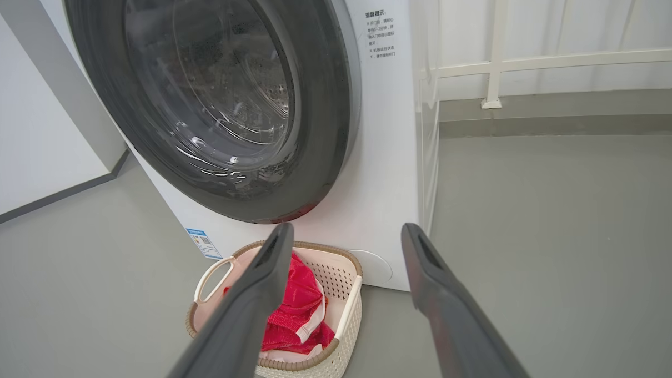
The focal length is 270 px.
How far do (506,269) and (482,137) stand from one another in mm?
614

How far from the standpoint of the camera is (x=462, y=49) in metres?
1.027

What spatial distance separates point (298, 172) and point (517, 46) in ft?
3.448

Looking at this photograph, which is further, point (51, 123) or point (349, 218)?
point (51, 123)

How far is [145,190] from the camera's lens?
122.5 centimetres

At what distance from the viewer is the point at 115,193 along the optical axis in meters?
1.268

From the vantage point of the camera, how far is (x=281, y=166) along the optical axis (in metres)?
0.419

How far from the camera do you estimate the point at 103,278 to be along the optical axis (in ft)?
2.616

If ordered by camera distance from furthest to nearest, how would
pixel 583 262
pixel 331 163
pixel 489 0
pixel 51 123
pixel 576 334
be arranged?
pixel 51 123 → pixel 489 0 → pixel 583 262 → pixel 576 334 → pixel 331 163

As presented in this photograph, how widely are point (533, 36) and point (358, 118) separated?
101.4cm

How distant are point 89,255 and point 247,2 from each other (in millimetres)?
1048

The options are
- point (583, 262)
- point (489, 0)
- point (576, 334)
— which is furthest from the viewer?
point (489, 0)

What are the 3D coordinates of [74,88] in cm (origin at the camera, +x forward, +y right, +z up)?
(116.6, -115.6, 44.5)

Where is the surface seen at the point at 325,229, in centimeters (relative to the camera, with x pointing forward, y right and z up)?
(51.0, -2.1, -7.5)

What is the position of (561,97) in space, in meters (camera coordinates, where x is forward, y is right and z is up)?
(1.020, 0.862, 0.349)

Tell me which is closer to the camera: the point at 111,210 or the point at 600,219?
the point at 600,219

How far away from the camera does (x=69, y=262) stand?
904mm

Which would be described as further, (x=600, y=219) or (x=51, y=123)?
(x=51, y=123)

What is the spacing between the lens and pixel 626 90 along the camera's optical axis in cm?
96.0

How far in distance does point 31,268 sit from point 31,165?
1.669 ft

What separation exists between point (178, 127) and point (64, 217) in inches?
46.16

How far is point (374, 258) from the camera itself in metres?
0.511

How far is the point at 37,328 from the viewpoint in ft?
2.238
